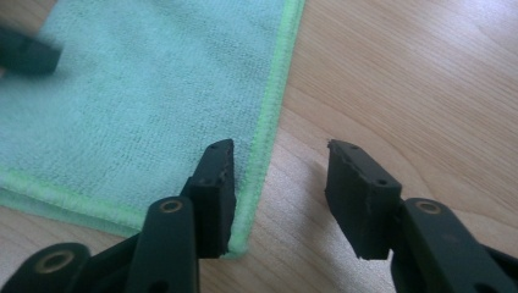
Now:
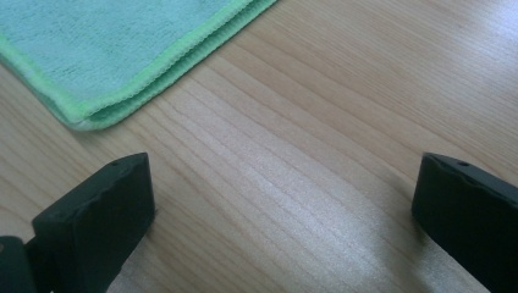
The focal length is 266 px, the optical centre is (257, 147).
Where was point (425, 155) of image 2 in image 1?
[330, 142]
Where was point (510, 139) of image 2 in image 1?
[414, 122]
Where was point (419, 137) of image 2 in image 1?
[339, 122]
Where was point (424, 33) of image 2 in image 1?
[352, 25]
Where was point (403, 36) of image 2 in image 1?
[334, 28]
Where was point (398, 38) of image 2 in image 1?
[329, 30]
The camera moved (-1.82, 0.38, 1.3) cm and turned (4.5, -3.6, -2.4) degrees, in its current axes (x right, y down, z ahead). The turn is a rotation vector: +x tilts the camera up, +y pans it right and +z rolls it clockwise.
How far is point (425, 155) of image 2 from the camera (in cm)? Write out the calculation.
In image 1: (330, 142)
Lens distortion: small
Without the rotation = (330, 142) rotated by (-4.5, 3.6, 2.4) degrees = (348, 167)
Disparity in x = 348 - 425 = -77 px
Pixels from centre = 348 - 257 = 91 px
Depth = (focal length * move right - pixels from centre * move ahead) / disparity = (266 * (-1.82) - 91 * 1.3) / (-77) = (-484.12 - 118.3) / (-77) = -602.42 / (-77) = 7.8 cm
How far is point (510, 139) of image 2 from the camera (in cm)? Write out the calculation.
In image 1: (414, 122)
Lens distortion: small
Without the rotation = (414, 122) rotated by (-4.5, 3.6, 2.4) degrees = (437, 150)
Disparity in x = 437 - 510 = -73 px
Pixels from centre = 437 - 257 = 180 px
Depth = (focal length * move right - pixels from centre * move ahead) / disparity = (266 * (-1.82) - 180 * 1.3) / (-73) = (-484.12 - 234) / (-73) = -718.12 / (-73) = 9.8 cm
